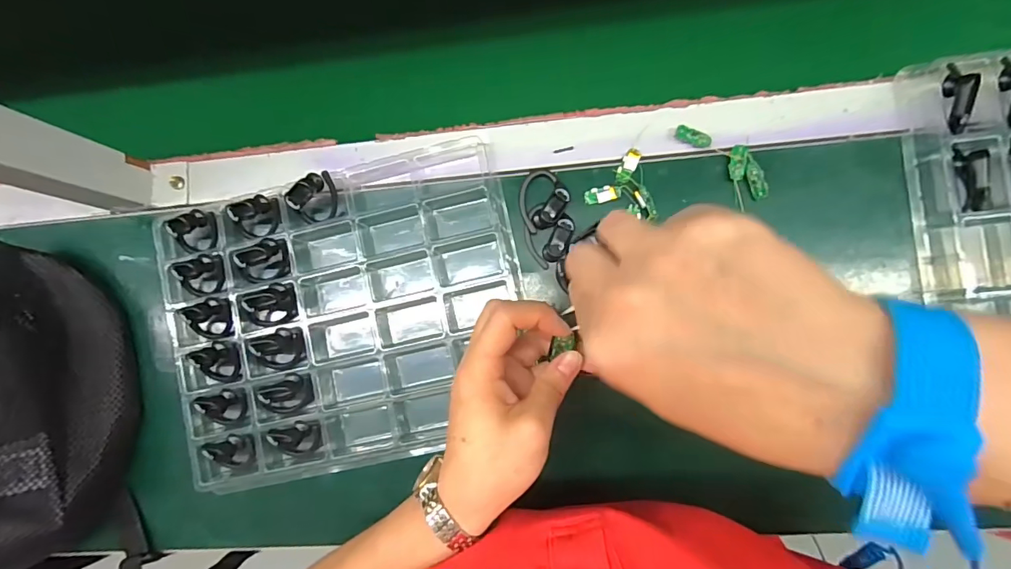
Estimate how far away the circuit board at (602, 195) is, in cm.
37.9
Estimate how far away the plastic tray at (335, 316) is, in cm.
37.7
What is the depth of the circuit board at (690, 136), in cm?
36.9
